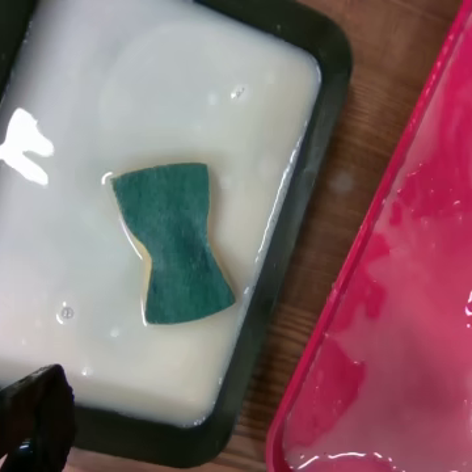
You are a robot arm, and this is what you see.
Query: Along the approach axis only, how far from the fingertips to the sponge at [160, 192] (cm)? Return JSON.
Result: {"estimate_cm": 17.4}
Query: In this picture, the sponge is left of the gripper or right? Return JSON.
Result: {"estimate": "left"}
